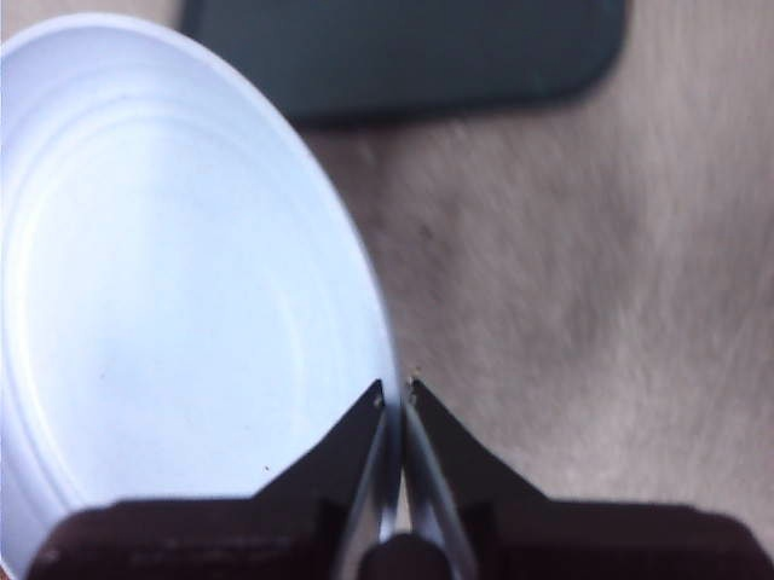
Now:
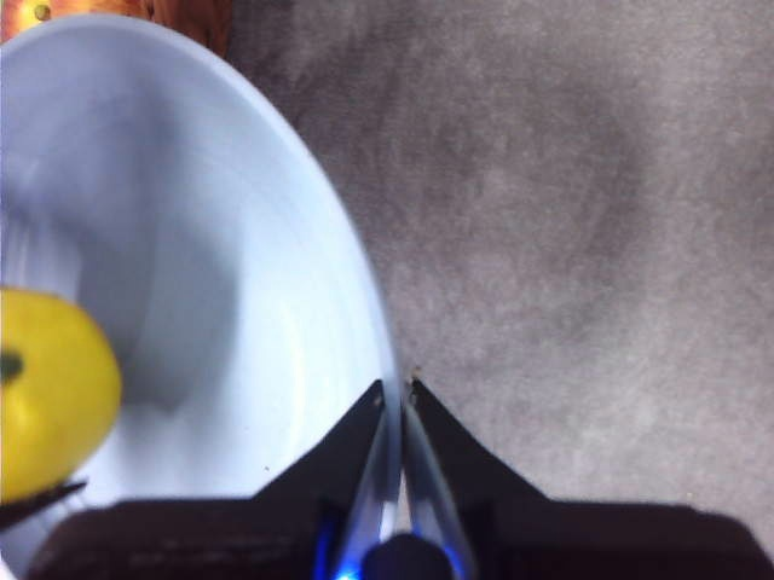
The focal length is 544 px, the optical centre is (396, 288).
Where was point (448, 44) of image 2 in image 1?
hidden
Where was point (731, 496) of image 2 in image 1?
out of view
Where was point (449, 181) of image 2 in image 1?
hidden
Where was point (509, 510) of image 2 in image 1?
on the gripper
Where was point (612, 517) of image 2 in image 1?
on the gripper
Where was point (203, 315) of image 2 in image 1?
hidden
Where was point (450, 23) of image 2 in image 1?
hidden
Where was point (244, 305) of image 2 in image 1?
hidden
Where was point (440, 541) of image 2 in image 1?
on the gripper
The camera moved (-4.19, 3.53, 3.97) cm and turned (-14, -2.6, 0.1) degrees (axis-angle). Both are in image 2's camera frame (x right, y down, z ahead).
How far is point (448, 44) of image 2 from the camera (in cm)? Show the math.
Same point in image 1: hidden, so can't triangulate
Depth: about 22.7 cm
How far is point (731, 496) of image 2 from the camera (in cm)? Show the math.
Same point in image 1: out of view, so can't triangulate
Depth: about 18.8 cm
